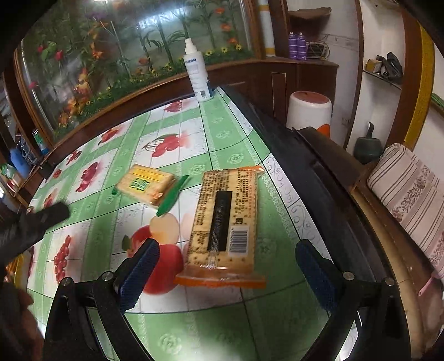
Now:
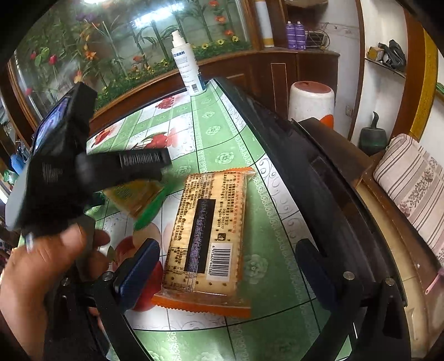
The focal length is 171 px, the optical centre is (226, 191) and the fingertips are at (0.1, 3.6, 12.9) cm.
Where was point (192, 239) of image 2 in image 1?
[213, 224]
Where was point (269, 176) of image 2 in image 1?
[274, 172]
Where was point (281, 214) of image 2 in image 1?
[286, 203]
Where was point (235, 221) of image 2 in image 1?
[250, 208]
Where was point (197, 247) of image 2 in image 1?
[218, 230]
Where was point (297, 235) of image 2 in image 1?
[300, 220]
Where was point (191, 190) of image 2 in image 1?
[209, 184]
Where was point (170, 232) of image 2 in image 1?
[190, 219]
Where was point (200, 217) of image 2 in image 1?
[219, 205]
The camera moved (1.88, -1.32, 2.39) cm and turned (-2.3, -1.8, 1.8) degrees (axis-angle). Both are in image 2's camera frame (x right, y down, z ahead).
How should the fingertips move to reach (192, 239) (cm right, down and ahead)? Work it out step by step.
Match in image 1: (213, 224)
Lens distortion: small
With the camera's turn undone = (213, 224) rotated by (2.3, 1.8, -1.8) degrees = (219, 217)
Disparity in x = 219 - 192 = 27 px
Pixels from centre = 219 - 226 = -7 px
Depth = (focal length × move right - pixels from centre × move ahead) / disparity = (171 × 1.88 - (-7) × 2.39) / 27 = (321.48 - (-16.73)) / 27 = 338.21 / 27 = 12.5 cm
Right of the camera ≈ -2.6 cm
Down from the camera ≈ 3.7 cm
From the fingertips = (right, down, depth) - fingertips = (-2.6, 3.7, 12.5) - (0.1, 3.6, 12.9) = (-2.7, 0.1, -0.4) cm
Between the fingers? maybe
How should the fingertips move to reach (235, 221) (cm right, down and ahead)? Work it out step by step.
Match in image 1: (250, 208)
Lens distortion: small
With the camera's turn undone = (250, 208) rotated by (2.3, 1.8, -1.8) degrees = (256, 200)
Disparity in x = 256 - 235 = 21 px
Pixels from centre = 256 - 226 = 30 px
Depth = (focal length × move right - pixels from centre × move ahead) / disparity = (171 × 1.88 - 30 × 2.39) / 21 = (321.48 - 71.7) / 21 = 249.78 / 21 = 11.9 cm
Right of the camera = (x - centre x) × depth / focal length = (235 - 226) × 11.9 / 171 = 0.6 cm
Down from the camera = (y - centre y) × depth / focal length = (221 - 191) × 11.9 / 171 = 2.1 cm
From the fingertips = (right, down, depth) - fingertips = (0.6, 2.1, 11.9) - (0.1, 3.6, 12.9) = (0.5, -1.5, -1.0) cm
Between the fingers? maybe
